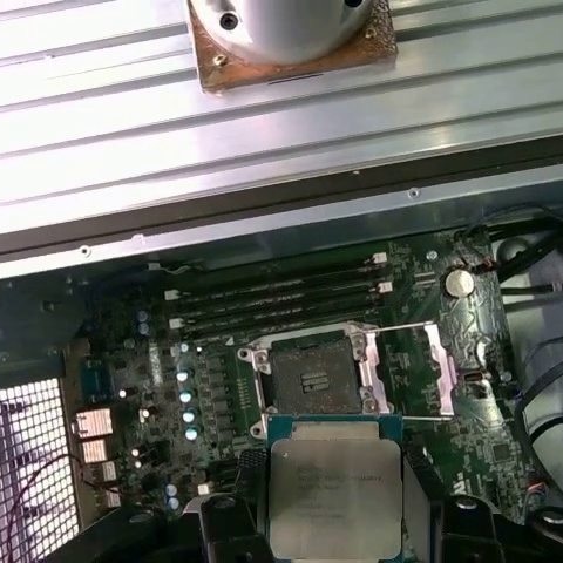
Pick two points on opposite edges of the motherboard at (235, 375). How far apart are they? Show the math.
Physical size: about 30.6 cm
Edge pixels: (80, 375), (511, 375)
Apparent size = 511 - 80 = 431 px
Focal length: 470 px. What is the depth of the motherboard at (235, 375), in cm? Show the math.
Depth = focal length * physical size / apparent size = 470 * 30.6 / 431 = 33.4 cm
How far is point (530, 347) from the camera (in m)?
0.35
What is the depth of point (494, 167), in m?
0.19
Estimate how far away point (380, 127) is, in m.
0.37
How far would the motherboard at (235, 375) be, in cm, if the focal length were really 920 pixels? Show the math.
Depth = focal length * physical size / apparent size = 920 * 30.6 / 431 = 65.3 cm
